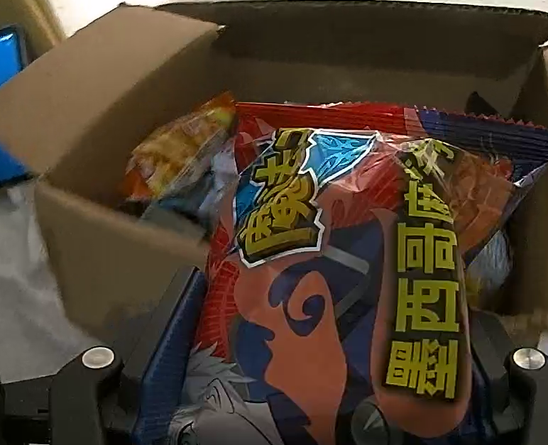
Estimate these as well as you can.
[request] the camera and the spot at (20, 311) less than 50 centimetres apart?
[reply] yep
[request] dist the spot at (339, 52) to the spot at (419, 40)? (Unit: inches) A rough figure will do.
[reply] Somewhere around 3 inches.
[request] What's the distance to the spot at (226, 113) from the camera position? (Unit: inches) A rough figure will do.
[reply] About 12 inches from the camera.
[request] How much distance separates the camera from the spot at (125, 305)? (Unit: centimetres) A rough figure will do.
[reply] The spot at (125, 305) sits about 22 centimetres away.
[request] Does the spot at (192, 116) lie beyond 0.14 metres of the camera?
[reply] yep
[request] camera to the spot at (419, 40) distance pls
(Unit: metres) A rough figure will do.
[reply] 0.26 metres from the camera.
